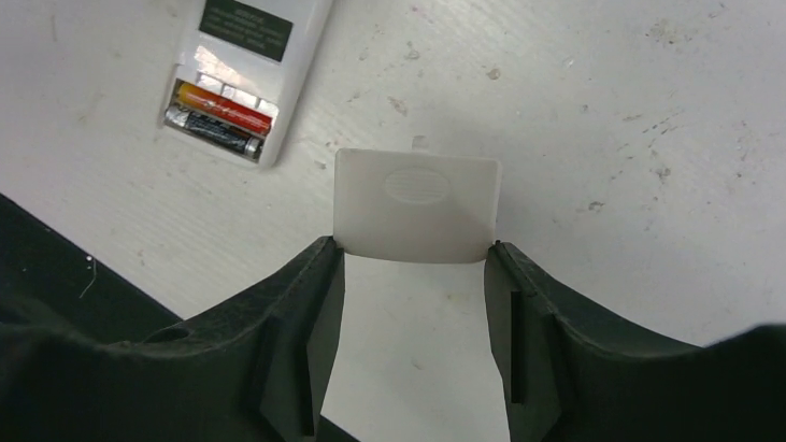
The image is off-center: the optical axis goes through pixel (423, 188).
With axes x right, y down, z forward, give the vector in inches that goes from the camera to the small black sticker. (-2.9, -2.6, 7.5)
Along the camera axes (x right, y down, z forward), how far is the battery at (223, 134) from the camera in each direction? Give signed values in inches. (-3.5, -0.9, 8.1)
